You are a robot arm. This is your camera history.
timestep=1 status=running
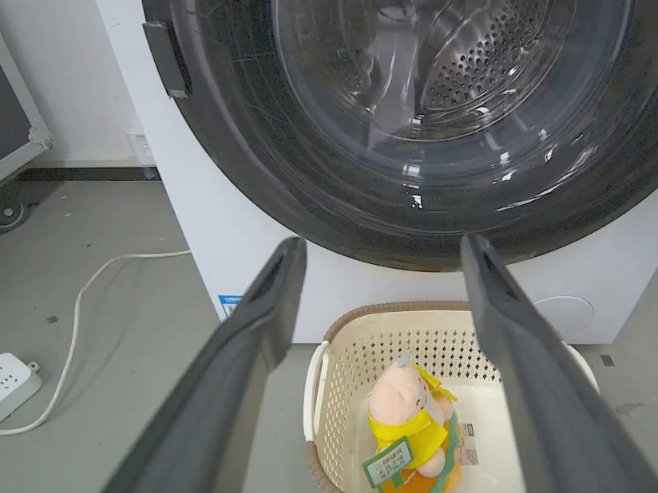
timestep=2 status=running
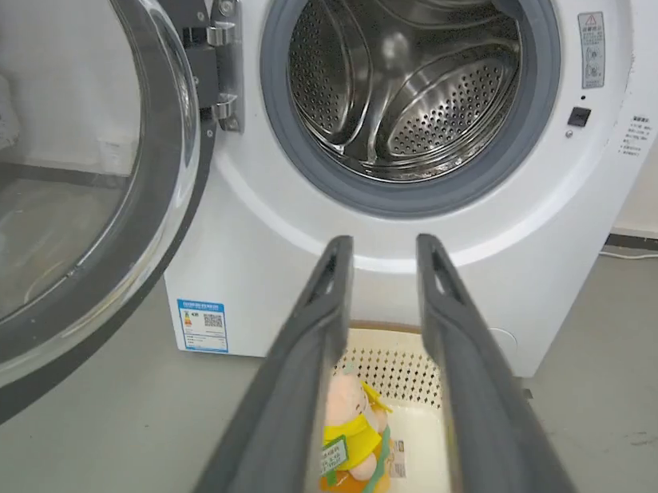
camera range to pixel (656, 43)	34.5 cm
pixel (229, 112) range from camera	45.5 cm
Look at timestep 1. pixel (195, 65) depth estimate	34.2 cm
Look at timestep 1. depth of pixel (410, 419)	41.3 cm
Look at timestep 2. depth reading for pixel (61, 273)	35.9 cm
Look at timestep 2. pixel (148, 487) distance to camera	54.8 cm
